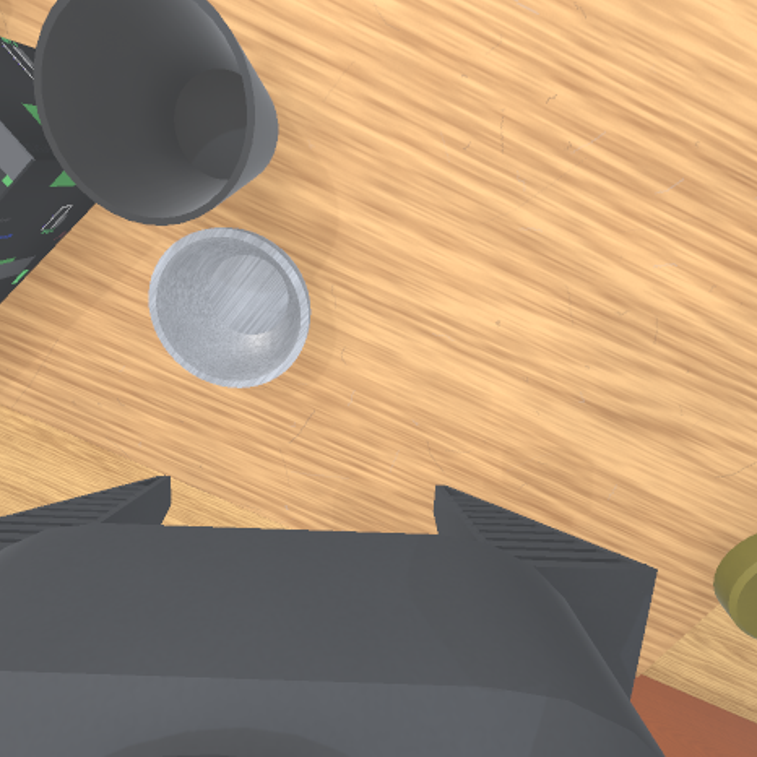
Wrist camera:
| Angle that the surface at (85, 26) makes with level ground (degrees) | 82 |
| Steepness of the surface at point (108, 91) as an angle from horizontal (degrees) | 82 |
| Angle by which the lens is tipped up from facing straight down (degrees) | 24 |
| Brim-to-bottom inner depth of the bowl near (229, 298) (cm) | 4 |
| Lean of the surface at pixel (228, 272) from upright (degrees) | 89 |
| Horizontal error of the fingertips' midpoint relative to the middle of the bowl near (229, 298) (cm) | 7 |
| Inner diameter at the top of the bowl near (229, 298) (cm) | 8 |
